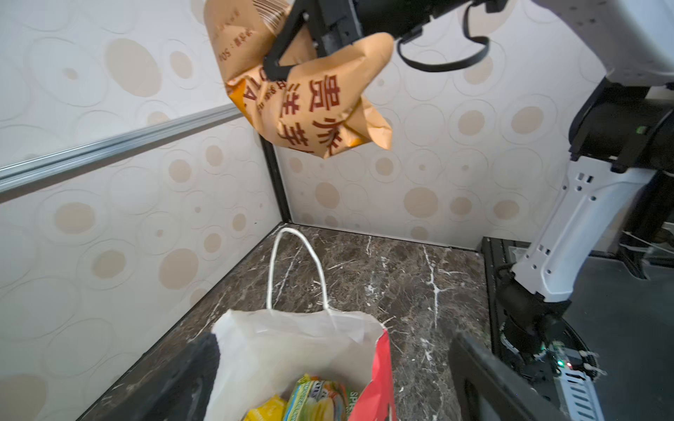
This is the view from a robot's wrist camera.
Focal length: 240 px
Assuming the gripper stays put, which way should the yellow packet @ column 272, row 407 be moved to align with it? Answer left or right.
right
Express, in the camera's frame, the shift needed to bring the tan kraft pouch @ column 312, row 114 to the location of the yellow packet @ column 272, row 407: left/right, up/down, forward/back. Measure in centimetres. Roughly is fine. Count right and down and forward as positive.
(-7, 34, 13)
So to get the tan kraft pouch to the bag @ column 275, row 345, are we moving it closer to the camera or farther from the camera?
farther
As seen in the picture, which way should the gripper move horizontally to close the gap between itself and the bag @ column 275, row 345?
left
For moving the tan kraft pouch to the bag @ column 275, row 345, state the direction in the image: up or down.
down
